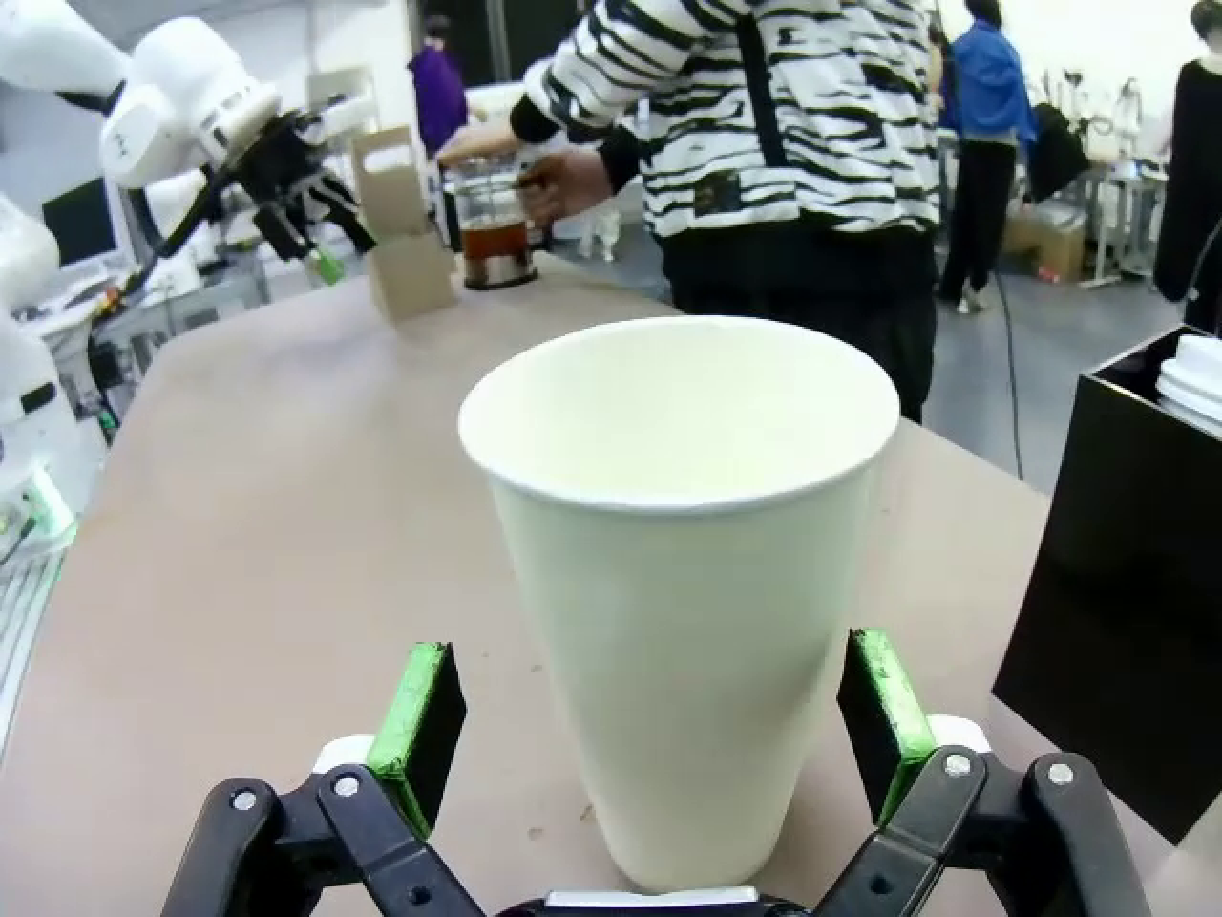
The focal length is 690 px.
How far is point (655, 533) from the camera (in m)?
0.108
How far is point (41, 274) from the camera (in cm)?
65.5
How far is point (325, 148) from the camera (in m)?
0.586
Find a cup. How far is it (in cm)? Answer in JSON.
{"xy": [686, 595], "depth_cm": 11.5}
